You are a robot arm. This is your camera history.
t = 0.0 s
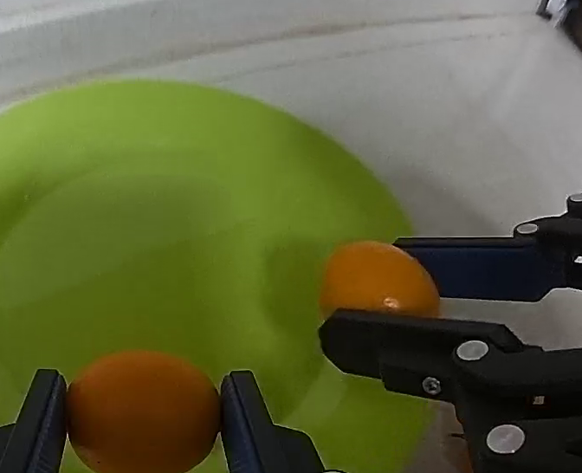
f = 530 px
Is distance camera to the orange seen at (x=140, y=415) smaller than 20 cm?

yes

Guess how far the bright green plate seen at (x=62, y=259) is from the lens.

approximately 19.4 cm

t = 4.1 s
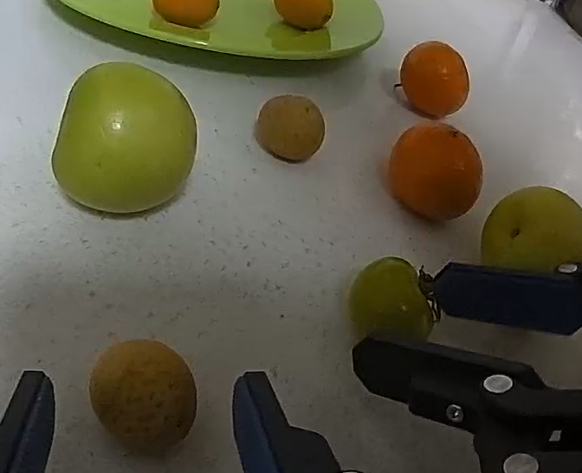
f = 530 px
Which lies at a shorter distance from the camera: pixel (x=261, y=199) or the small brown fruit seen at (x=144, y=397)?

the small brown fruit seen at (x=144, y=397)

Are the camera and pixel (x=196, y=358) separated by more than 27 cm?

no

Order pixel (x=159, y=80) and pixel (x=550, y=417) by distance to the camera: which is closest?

pixel (x=550, y=417)

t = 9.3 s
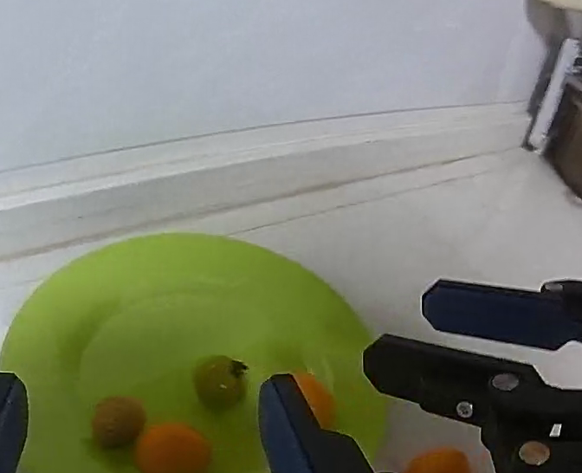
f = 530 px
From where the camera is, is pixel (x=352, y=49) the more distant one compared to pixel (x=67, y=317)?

yes

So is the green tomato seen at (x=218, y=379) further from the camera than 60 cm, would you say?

no

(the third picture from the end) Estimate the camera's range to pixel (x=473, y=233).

approximately 27.8 cm

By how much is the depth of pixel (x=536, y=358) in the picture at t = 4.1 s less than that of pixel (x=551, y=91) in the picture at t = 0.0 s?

23.7 cm

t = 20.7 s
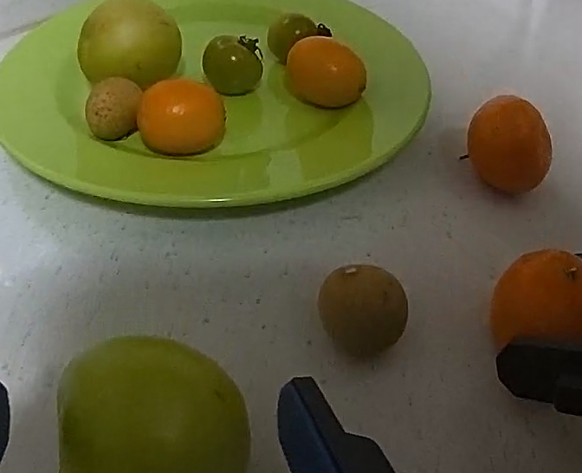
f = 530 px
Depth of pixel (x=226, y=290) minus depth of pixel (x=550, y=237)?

approximately -3.3 cm

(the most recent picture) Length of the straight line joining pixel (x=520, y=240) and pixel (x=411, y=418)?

approximately 9.6 cm

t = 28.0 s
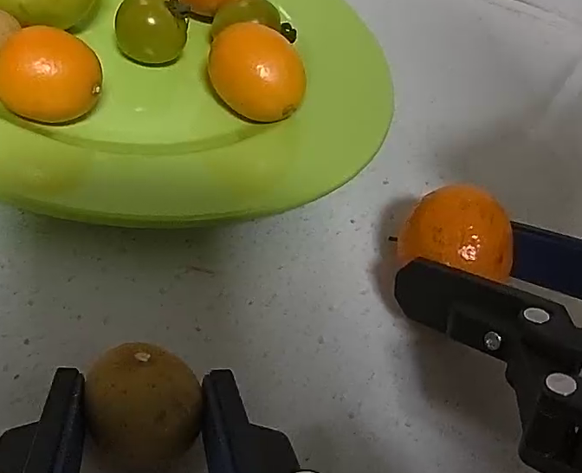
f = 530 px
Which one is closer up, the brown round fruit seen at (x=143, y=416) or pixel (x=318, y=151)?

the brown round fruit seen at (x=143, y=416)

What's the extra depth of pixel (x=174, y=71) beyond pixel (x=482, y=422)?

approximately 3.7 cm

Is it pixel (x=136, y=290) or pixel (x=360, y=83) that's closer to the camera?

pixel (x=136, y=290)

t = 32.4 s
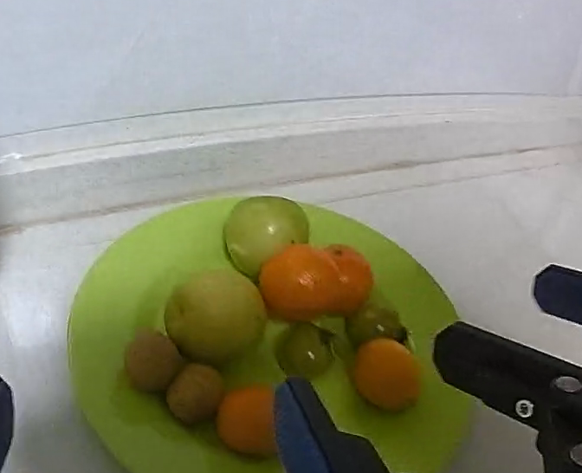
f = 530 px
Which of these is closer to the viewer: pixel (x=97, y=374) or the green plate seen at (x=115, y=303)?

pixel (x=97, y=374)

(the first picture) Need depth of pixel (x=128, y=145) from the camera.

approximately 23.3 cm

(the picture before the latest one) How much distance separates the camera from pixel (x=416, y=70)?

approximately 27.6 cm

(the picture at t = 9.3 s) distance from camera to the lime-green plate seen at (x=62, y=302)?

approximately 29.9 cm

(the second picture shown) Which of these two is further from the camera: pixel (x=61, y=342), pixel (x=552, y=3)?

pixel (x=552, y=3)

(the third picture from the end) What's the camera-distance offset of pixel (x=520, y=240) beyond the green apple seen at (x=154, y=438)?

approximately 11.0 cm

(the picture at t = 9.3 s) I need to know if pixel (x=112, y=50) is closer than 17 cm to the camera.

no

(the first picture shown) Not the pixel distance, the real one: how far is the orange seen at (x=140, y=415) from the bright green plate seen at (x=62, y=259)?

approximately 11.3 cm

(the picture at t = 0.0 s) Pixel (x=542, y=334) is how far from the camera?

approximately 24.8 cm

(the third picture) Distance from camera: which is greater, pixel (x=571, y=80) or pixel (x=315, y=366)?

pixel (x=571, y=80)

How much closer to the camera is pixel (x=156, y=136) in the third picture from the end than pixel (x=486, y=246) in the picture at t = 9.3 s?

27.9 cm

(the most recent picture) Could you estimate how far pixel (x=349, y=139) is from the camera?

approximately 42.2 cm

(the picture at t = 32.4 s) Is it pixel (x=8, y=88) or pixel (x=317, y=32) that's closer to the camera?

pixel (x=8, y=88)

